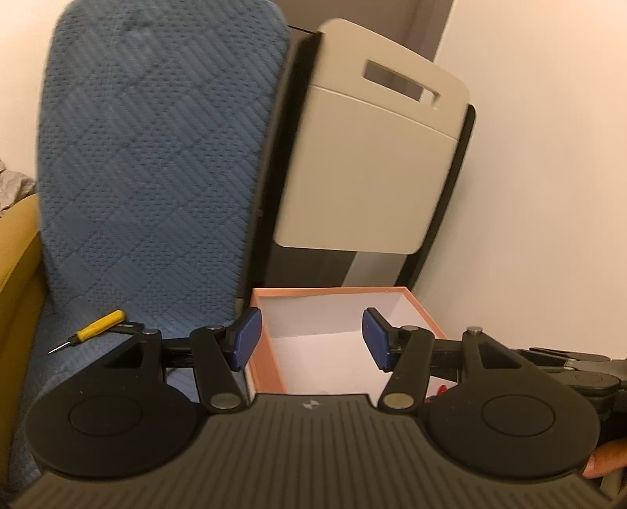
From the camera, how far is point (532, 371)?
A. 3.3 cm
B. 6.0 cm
B. 6.0 cm
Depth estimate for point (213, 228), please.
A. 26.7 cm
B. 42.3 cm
B. 42.3 cm
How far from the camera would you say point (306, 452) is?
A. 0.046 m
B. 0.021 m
A. 0.046 m
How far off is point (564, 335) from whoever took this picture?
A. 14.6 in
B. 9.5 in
A. 14.6 in
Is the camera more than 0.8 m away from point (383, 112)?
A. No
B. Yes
A. No
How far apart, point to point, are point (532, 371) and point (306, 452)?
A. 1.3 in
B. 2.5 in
B. 2.5 in
